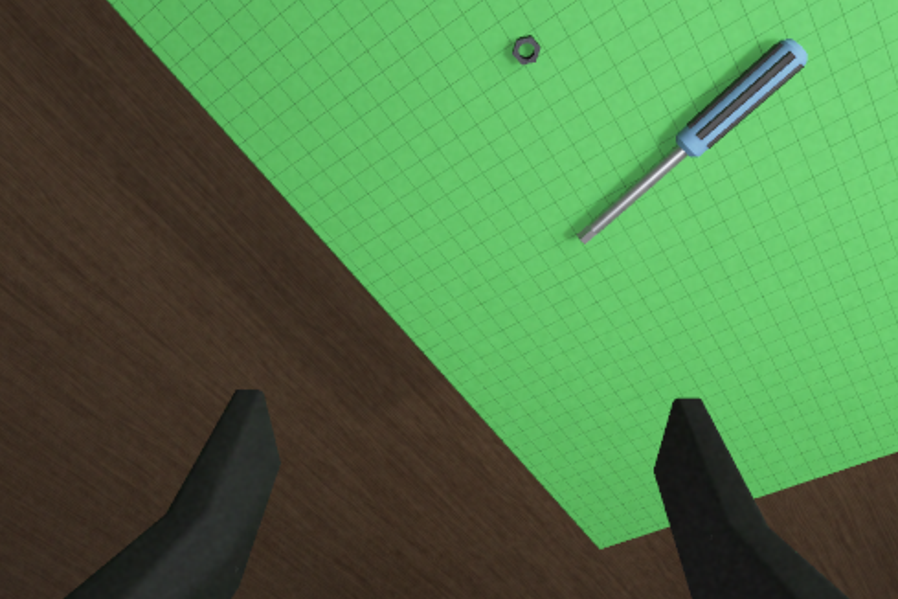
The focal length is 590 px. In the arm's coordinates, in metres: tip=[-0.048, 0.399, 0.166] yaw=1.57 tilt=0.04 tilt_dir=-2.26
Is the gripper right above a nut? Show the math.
Nut: at (533, 56)
Going straight down, the gripper lands at: (486, 85)
Offset right in the image ≈ 0.024 m
Offset up in the image ≈ 0.018 m
Image right, in the arm's axes = (cos(yaw), sin(yaw)) = (cos(1.57), sin(1.57)) = (0.001, 1.000)
Image up, in the arm's axes = (-sin(yaw), cos(yaw)) = (-1.000, 0.001)
Move = offset right × image right + offset up × image up = 0.024 × (0.001, 1.000) + 0.018 × (-1.000, 0.001) = (-0.018, 0.024) m
Target = tip + move = (-0.048, 0.399) + (-0.018, 0.024) = (-0.066, 0.423) m
Length of the move = √((-0.018)² + 0.024²) = 0.030 m
Lined up (within 0.02 m)? 0.030 ≥ 0.02, so no
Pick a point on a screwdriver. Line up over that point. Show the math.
Screwdriver: at (711, 124)
Going straight down, the gripper lands at: (486, 85)
Offset right in the image ≈ 0.119 m
Offset up in the image ≈ -0.012 m
Image right, in the arm's axes = (cos(yaw), sin(yaw)) = (cos(1.57), sin(1.57)) = (0.001, 1.000)
Image up, in the arm's axes = (-sin(yaw), cos(yaw)) = (-1.000, 0.001)
Move = offset right × image right + offset up × image up = 0.119 × (0.001, 1.000) + (-0.012) × (-1.000, 0.001) = (0.012, 0.119) m
Target = tip + move = (-0.048, 0.399) + (0.012, 0.119) = (-0.036, 0.518) m
Length of the move = √(0.012² + 0.119²) = 0.120 m
Already lined up (within 0.02 m)? 0.120 ≥ 0.02, so no
